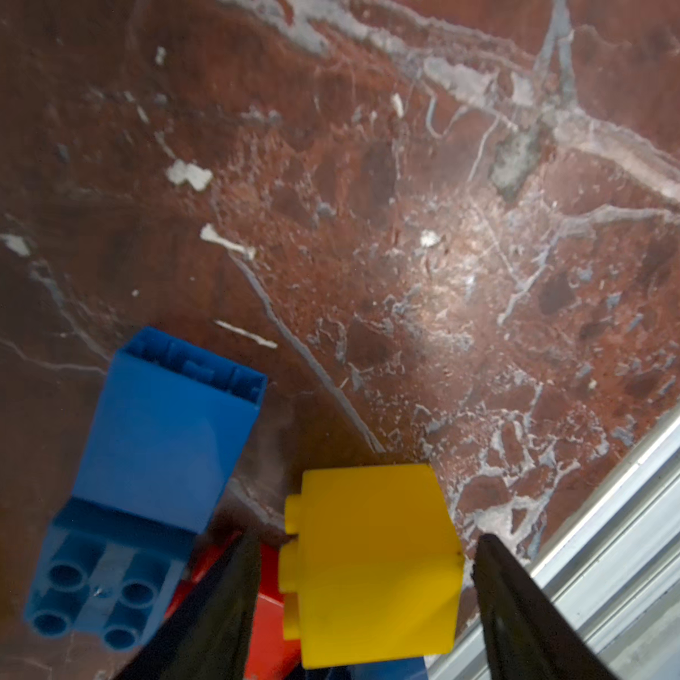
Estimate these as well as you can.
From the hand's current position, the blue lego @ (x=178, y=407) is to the left.
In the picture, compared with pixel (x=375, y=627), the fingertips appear higher.
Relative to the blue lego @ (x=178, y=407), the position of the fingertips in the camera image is lower.
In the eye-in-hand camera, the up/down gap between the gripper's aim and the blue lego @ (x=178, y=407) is 0.037 meters up.
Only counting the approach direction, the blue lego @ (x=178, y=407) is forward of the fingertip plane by 0.008 meters.
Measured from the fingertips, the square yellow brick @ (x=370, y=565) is 0.010 meters away.
